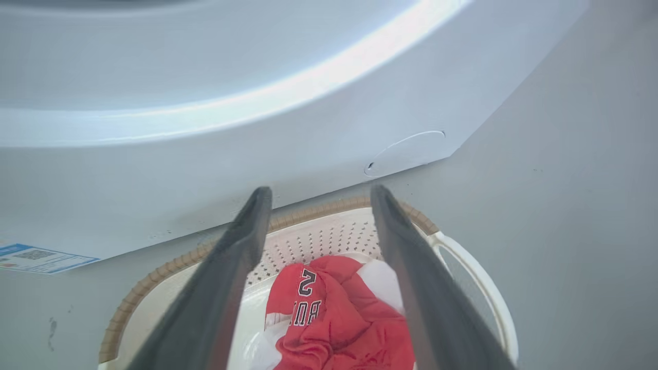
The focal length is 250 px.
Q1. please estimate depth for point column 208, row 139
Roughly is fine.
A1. about 189 mm

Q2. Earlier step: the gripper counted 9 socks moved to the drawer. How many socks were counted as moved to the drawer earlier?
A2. 9 socks

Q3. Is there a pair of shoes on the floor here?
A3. No, there are no shoes in view.

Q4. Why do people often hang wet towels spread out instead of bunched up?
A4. Spreading them out lets air reach more of the fabric, so they dry faster.

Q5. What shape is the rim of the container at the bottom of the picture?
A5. The rim is rounded, curving like an oval.

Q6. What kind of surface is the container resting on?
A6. It appears to rest on a plain grey floor.

